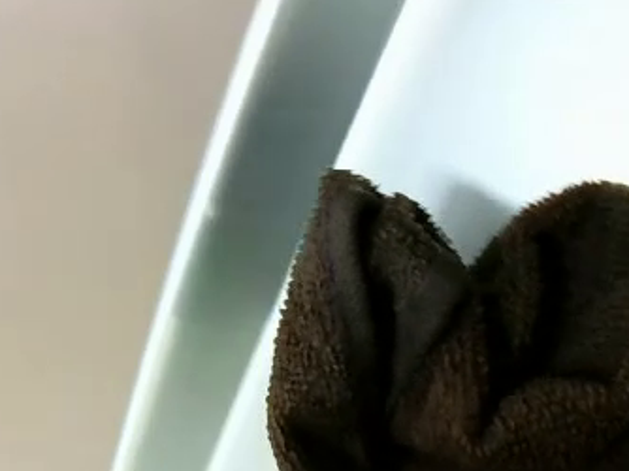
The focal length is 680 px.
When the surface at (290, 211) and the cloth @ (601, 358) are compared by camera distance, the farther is the surface at (290, 211).
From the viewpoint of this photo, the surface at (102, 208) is 0.230 m away.
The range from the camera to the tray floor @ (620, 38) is 0.117 m.
